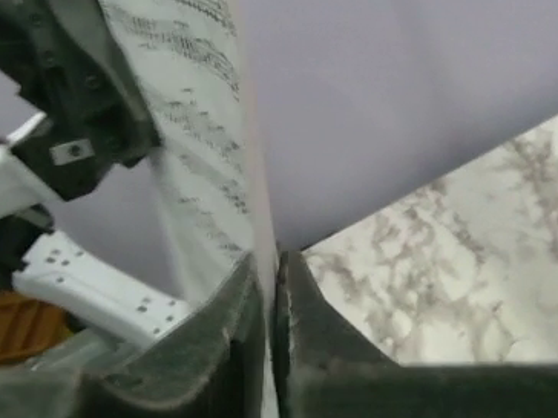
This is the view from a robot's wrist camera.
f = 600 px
Query: How far from the camera would you say point 264,124 is? Reply in plain English.
Result: Depth: 82.2 cm.
Query: Work out how far point 210,186 is from the camera's viewpoint. Reply in plain English.
Result: Maybe 19.3 cm.
Query: Which is further off, point 131,261 or point 258,300? Reply in plain English.
Result: point 131,261
